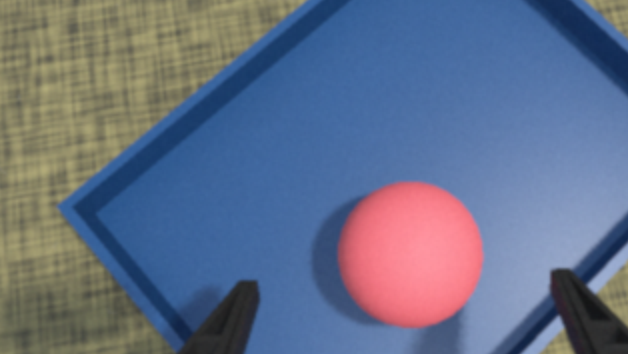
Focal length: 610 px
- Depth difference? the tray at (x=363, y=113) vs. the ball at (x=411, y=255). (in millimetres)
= 71
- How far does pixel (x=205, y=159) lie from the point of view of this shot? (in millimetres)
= 288
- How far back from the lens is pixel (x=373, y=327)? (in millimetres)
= 264
